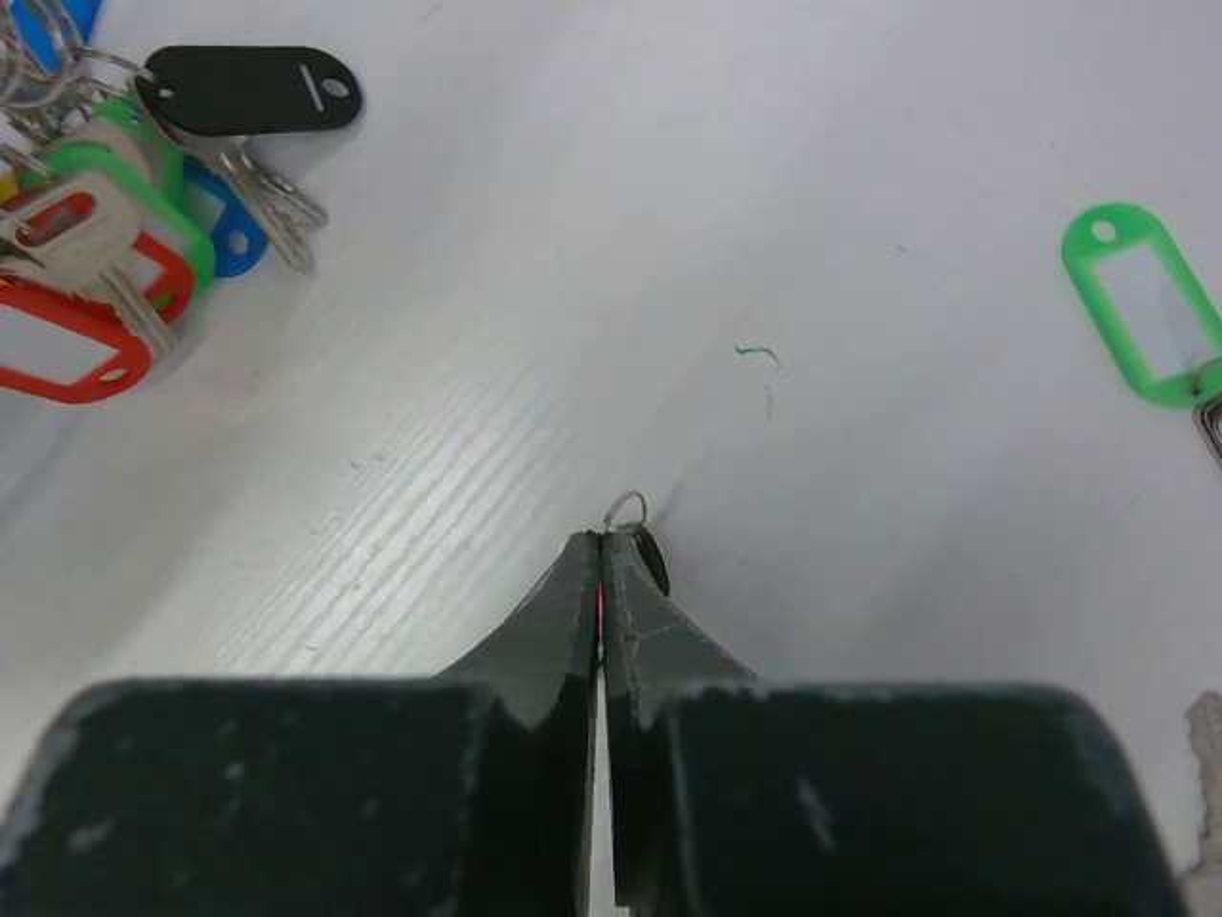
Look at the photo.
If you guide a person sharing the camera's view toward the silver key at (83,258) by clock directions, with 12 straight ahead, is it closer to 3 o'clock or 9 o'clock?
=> 9 o'clock
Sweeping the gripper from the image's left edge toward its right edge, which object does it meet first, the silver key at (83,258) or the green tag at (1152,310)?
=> the silver key
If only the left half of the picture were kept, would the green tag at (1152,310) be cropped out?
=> yes
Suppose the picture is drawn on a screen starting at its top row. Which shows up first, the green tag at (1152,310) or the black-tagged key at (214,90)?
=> the black-tagged key
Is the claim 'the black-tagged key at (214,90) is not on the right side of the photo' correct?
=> yes
